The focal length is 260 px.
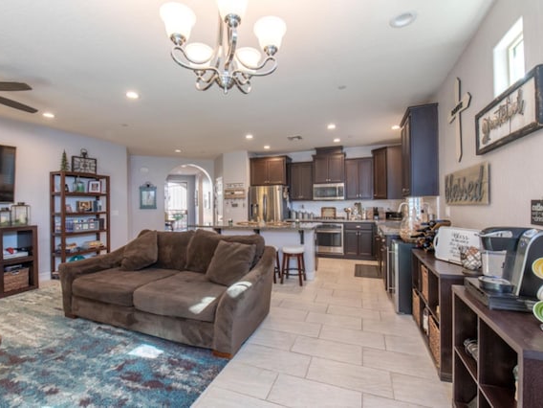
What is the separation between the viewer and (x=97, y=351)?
222 centimetres

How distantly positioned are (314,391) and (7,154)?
17.7ft

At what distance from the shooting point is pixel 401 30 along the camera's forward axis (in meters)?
2.08

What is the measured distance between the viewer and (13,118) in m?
4.03

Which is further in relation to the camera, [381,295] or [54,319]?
[381,295]

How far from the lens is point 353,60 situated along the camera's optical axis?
8.27 feet

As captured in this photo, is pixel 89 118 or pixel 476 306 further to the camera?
pixel 89 118

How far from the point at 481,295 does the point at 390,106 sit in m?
3.17

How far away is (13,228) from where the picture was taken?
148 inches

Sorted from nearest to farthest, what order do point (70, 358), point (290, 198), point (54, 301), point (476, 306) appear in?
point (476, 306) → point (70, 358) → point (54, 301) → point (290, 198)

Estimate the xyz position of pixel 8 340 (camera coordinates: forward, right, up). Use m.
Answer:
(2.41, -2.55, -1.32)

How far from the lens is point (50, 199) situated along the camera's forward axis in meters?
4.56

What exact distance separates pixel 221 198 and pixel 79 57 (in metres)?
5.02

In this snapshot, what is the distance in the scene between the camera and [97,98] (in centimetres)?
324

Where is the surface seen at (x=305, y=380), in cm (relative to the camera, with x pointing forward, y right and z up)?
(189, 25, -129)

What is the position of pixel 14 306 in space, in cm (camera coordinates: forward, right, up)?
(324, -333, -133)

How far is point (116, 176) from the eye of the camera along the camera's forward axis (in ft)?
18.7

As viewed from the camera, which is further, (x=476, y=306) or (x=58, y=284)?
(x=58, y=284)

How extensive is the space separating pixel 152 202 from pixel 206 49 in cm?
625

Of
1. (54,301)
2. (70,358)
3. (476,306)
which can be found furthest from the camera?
(54,301)

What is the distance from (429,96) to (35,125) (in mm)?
6225

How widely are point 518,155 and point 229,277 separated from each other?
2398mm

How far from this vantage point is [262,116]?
160 inches
